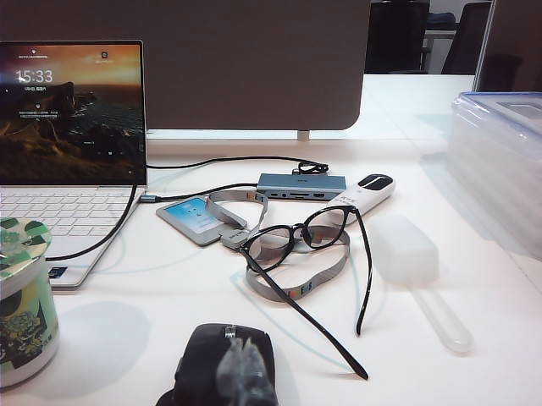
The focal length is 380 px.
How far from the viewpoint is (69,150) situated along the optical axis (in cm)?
53.2

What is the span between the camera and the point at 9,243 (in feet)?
0.829

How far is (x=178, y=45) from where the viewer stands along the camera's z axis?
0.649m

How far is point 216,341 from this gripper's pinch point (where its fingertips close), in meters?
0.168

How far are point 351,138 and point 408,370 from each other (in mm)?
537

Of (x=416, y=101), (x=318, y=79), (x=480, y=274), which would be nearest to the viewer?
(x=480, y=274)

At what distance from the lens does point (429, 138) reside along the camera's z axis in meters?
0.751

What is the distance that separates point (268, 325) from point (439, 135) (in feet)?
1.992

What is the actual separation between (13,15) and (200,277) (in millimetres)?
586

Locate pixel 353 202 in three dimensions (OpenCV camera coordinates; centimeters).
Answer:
(9.3, 0.1, 46.1)

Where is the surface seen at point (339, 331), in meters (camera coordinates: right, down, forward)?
(0.050, 0.104, 0.308)

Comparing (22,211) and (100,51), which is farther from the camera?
(100,51)

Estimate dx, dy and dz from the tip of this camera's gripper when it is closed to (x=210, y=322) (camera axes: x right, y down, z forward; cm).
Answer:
(-4.5, 6.2, 22.1)

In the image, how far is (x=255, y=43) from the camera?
25.40 inches

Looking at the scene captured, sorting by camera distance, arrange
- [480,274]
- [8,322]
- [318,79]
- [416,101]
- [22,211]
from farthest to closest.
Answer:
[416,101], [318,79], [22,211], [480,274], [8,322]

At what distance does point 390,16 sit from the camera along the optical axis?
2.968 metres

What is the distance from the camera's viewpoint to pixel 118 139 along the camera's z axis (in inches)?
20.86

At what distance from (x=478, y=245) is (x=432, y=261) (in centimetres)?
8.3

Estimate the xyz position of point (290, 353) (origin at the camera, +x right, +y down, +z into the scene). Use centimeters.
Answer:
(1.1, 11.4, 28.9)

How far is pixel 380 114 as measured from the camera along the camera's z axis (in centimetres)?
90.8

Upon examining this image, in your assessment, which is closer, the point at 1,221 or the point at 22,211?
the point at 1,221

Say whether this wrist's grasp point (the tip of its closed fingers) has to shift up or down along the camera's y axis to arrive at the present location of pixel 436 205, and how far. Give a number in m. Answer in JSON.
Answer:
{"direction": "up", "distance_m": 0.032}

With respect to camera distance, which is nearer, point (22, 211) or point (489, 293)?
point (489, 293)

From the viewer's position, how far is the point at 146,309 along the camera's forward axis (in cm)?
33.1

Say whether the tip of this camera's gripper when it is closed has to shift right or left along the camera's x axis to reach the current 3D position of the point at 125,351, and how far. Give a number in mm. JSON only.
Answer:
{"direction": "left", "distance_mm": 104}

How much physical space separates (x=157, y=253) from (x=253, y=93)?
382 millimetres

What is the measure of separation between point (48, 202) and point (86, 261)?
0.159 meters
